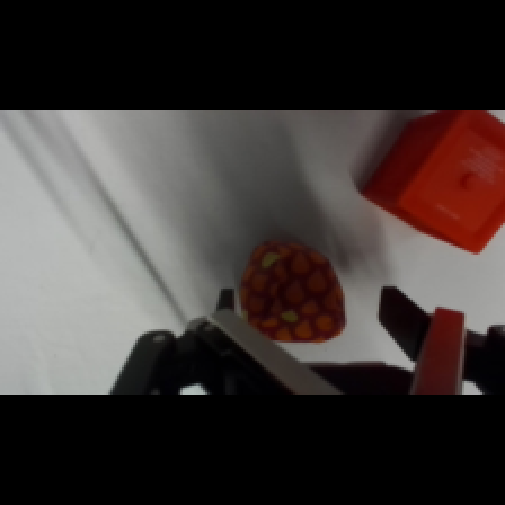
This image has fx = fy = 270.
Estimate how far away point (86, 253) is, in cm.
19.9
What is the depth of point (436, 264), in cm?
19.9
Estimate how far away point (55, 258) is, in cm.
20.1
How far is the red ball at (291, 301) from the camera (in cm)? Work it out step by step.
Physical size ≈ 6.1 cm
Opposite edges: (291, 244), (291, 341)
Size in the image = 341 - 244 = 97 px
Distance from the camera = focal length × physical size / size in the image = 270 × 6.1 / 97 = 17.0 cm
